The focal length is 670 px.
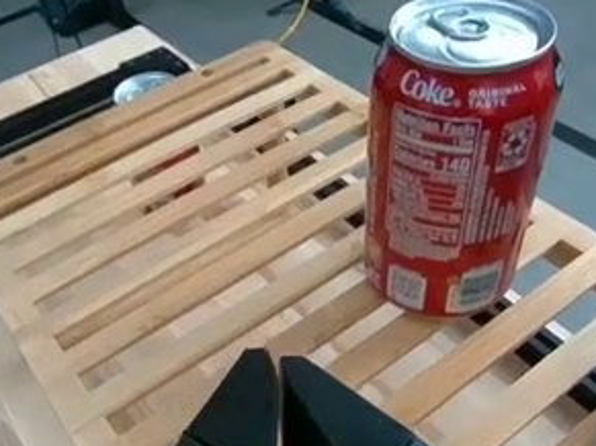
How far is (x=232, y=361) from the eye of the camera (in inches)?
11.85

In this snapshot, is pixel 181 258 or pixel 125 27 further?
pixel 125 27

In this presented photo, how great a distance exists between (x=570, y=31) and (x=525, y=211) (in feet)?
8.00

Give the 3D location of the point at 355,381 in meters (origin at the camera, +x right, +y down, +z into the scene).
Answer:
(0.023, 0.067, 0.279)

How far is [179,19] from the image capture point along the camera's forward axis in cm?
268.4

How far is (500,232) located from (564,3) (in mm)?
2647

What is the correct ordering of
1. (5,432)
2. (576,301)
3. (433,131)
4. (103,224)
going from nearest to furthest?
(433,131) < (576,301) < (103,224) < (5,432)

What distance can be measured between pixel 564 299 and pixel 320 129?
0.17 metres

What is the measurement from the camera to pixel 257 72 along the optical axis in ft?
1.50

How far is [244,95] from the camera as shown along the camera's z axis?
445mm

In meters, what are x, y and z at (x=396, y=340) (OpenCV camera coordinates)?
(0.043, 0.052, 0.296)

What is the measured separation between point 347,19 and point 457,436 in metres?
2.47

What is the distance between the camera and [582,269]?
0.32 m

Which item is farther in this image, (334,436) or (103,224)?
(103,224)

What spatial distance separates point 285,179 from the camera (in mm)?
377

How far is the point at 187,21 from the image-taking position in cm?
266.7

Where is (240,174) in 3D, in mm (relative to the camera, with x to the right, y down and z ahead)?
(-33, -27, 379)

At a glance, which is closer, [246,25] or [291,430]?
[291,430]

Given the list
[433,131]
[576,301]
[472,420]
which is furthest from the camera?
[576,301]

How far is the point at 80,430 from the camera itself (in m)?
0.26

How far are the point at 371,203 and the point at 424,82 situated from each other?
6.7cm

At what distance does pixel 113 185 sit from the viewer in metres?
0.38

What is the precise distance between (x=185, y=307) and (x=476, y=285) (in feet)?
0.43
